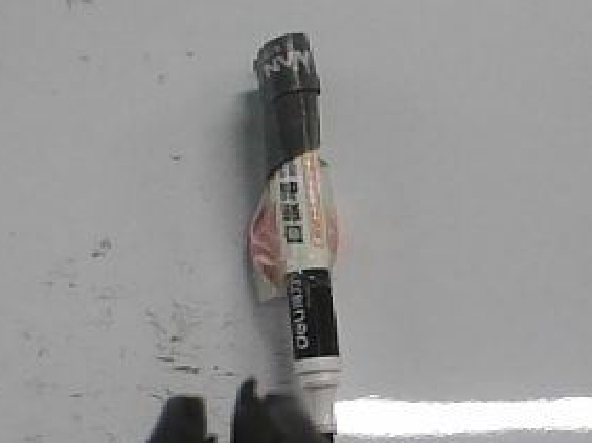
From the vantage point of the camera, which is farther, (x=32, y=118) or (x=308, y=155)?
(x=32, y=118)

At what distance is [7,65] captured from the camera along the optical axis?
359mm

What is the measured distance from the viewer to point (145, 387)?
13.26 inches

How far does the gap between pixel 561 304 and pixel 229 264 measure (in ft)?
0.369

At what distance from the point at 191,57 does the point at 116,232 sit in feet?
0.226

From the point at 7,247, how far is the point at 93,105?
58 mm

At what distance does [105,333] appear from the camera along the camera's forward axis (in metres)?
0.340

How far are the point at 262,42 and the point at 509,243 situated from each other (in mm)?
111

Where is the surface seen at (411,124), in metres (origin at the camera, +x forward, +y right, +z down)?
(0.364, 0.040, -0.034)

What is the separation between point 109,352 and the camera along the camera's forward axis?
339 millimetres

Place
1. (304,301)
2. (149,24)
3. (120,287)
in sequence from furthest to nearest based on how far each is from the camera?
(149,24) → (120,287) → (304,301)

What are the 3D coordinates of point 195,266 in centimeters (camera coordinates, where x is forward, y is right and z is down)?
(34.8, -3.4, 1.5)

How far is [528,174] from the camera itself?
0.362 m

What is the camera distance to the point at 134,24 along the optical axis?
0.366 meters

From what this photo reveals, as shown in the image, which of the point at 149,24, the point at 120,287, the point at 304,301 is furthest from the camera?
the point at 149,24

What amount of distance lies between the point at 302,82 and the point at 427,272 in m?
0.078

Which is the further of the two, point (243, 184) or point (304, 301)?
point (243, 184)

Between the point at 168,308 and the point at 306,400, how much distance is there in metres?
0.057

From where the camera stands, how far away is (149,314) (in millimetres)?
343

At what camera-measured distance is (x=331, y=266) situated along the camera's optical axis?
331 millimetres

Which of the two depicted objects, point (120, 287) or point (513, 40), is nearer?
point (120, 287)

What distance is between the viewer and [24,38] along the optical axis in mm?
362

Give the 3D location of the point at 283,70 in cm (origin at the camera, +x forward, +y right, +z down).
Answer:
(33.6, -0.4, -4.9)
